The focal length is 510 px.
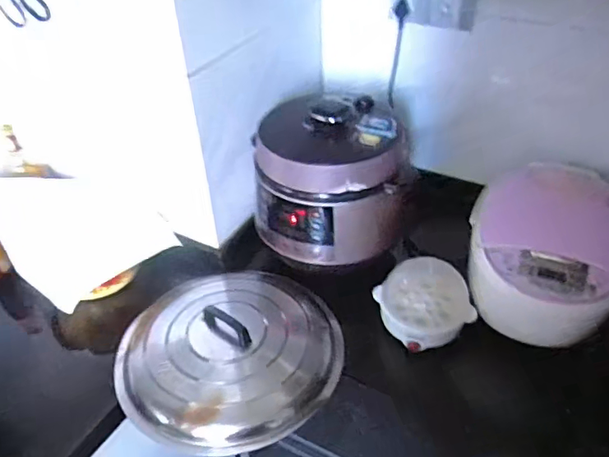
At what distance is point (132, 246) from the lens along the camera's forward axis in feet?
3.270

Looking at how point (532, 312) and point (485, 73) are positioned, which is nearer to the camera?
point (532, 312)

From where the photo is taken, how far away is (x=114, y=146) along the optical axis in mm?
1154

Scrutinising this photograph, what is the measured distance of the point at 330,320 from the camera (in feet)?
3.031

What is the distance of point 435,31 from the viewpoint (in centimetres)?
105.0

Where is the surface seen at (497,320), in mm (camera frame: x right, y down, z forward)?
(322, 156, 855)

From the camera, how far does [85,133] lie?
3.699 ft

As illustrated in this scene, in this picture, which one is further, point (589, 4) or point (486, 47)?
point (486, 47)

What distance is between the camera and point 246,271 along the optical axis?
42.52 inches

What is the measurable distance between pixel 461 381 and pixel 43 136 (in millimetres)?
1024

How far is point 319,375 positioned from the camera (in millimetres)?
868

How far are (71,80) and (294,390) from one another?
772 millimetres

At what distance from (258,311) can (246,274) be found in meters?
0.184

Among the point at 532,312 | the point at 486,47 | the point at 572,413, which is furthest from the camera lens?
the point at 486,47

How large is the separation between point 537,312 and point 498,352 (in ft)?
0.778

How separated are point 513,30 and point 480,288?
51.8 centimetres

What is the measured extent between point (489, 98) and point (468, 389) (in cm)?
60.9

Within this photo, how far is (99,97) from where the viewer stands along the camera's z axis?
42.60 inches

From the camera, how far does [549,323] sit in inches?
31.37

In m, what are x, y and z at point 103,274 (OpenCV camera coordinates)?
(-0.373, 0.086, 0.940)

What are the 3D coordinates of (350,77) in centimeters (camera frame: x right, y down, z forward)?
(11.5, -37.7, 132.3)

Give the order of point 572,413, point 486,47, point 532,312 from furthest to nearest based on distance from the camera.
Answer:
1. point 486,47
2. point 572,413
3. point 532,312

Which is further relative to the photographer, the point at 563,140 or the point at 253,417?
the point at 563,140
